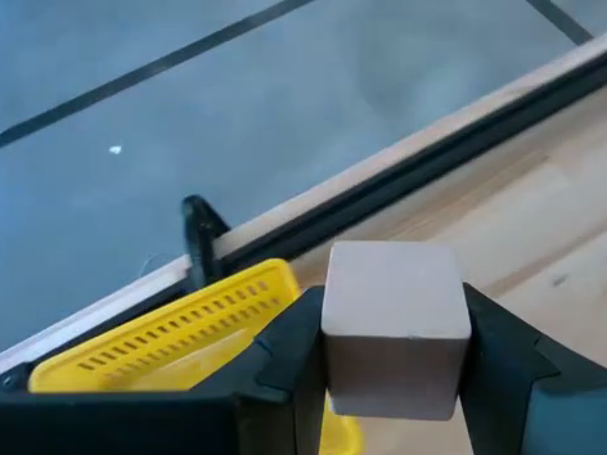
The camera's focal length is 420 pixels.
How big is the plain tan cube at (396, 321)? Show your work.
Actual span ≈ 4.0 cm
Endpoints: (396, 242), (396, 418)
Apparent span = 418 - 242 = 176 px
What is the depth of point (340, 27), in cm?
144.2
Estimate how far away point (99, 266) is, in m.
1.15
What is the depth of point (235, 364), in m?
0.07
